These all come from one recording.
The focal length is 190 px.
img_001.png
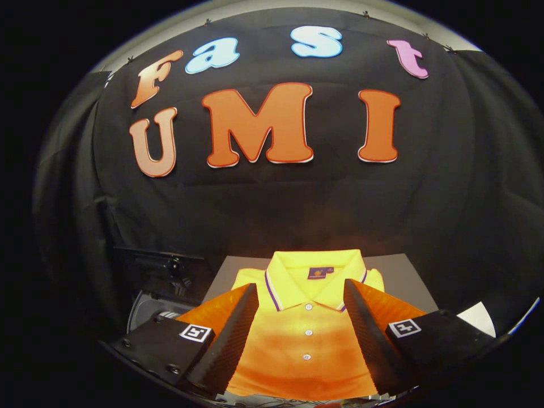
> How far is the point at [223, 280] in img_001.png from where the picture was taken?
13.1 inches.
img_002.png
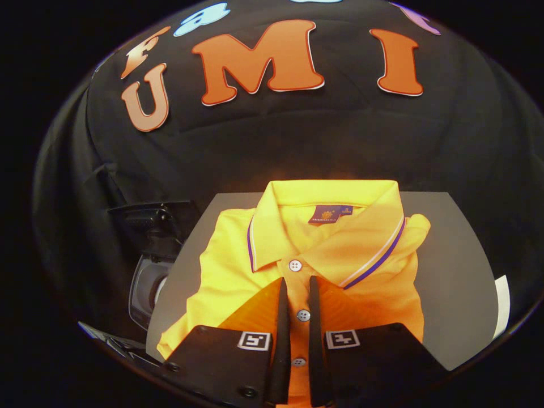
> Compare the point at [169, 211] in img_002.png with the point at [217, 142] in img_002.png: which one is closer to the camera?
The point at [169, 211] in img_002.png.
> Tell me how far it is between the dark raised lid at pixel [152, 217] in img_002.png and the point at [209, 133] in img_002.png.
15.2 inches.
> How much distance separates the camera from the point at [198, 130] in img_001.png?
24.0 inches.
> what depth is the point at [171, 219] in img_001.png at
32.6 inches.
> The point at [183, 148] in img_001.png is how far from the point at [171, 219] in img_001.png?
15.8 inches.
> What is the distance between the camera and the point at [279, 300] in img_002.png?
4.2 inches.
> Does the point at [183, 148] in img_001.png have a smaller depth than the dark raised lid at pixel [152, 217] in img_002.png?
No.
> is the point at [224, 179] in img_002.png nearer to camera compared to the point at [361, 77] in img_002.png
No.
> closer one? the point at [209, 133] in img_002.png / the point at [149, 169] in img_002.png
The point at [209, 133] in img_002.png.
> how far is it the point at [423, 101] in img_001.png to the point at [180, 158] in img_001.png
39.2 inches.
